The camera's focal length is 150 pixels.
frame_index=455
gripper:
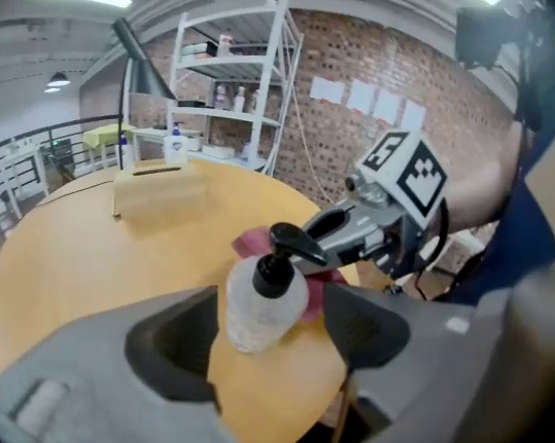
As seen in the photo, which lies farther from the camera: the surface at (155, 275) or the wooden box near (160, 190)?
The wooden box near (160, 190)
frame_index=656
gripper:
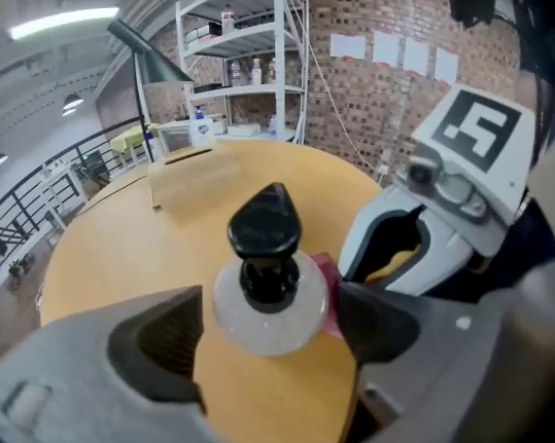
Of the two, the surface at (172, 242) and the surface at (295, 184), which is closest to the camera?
The surface at (172, 242)
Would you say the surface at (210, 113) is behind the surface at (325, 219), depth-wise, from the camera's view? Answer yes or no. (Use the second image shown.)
Yes
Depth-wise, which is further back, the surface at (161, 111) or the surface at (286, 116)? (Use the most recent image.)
The surface at (161, 111)
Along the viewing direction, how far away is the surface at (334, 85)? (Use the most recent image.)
1.031 m
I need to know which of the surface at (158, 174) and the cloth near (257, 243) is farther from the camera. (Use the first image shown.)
The surface at (158, 174)
